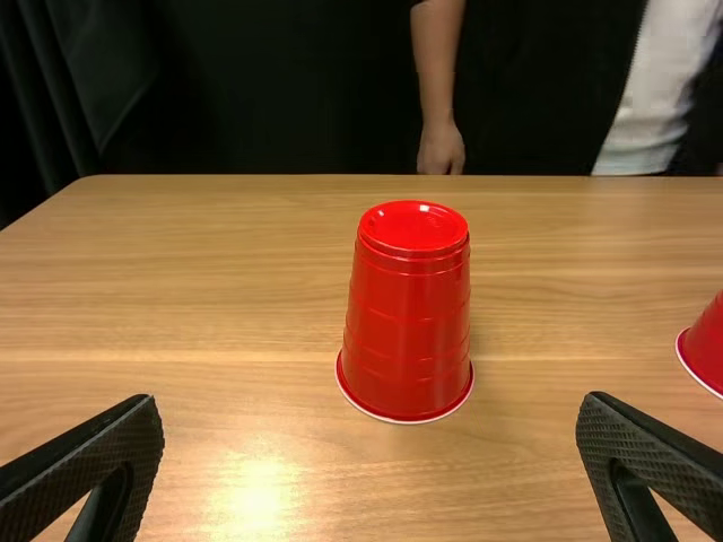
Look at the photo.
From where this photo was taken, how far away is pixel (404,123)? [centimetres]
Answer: 61.1 centimetres.
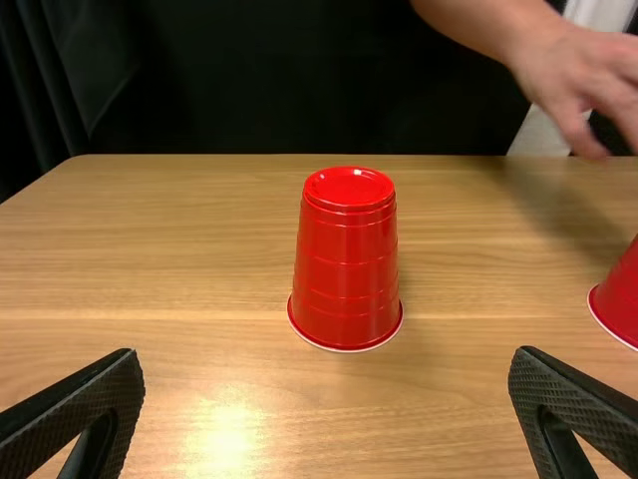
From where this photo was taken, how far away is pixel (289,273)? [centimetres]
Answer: 36.2 centimetres.
